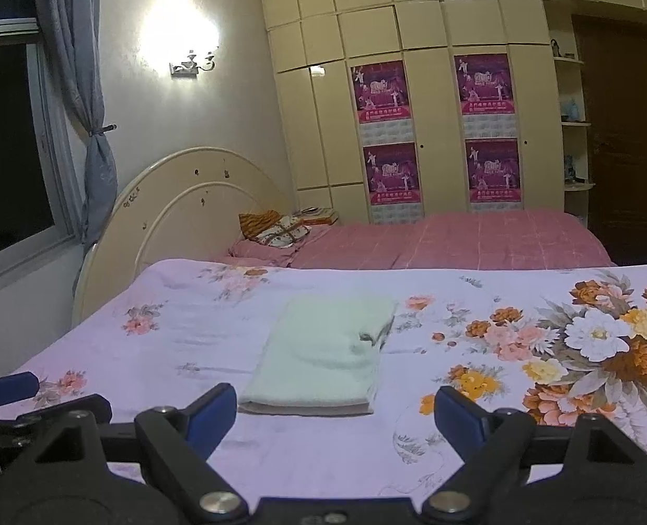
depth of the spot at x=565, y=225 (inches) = 72.8
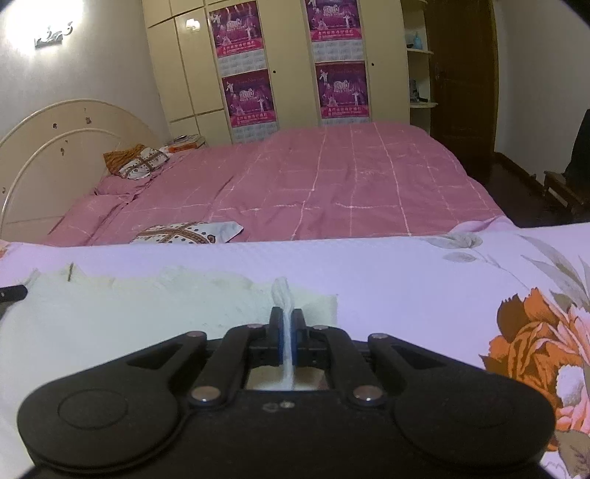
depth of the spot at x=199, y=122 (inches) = 83.8
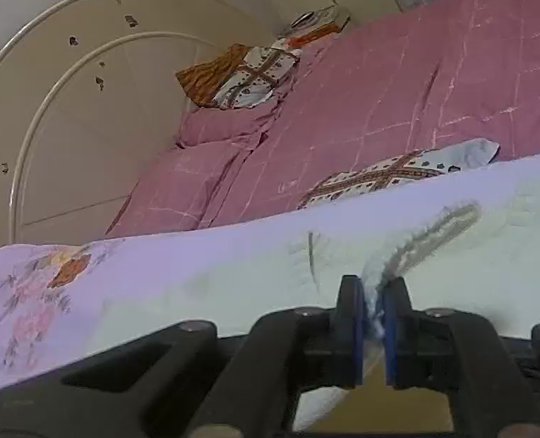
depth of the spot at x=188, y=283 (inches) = 16.7
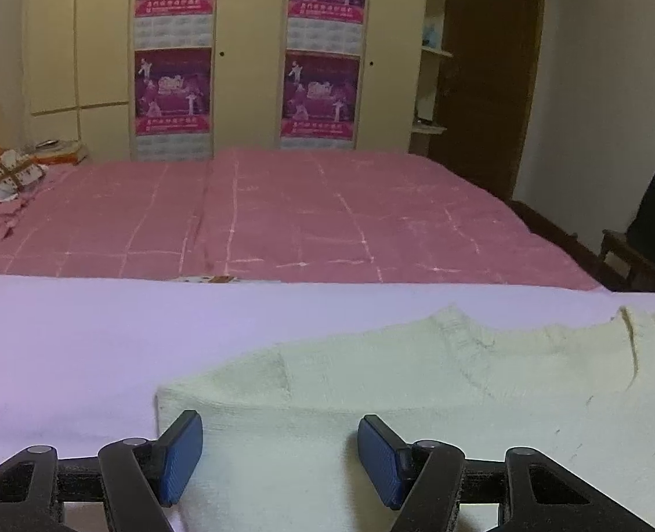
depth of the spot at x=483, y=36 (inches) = 109.4
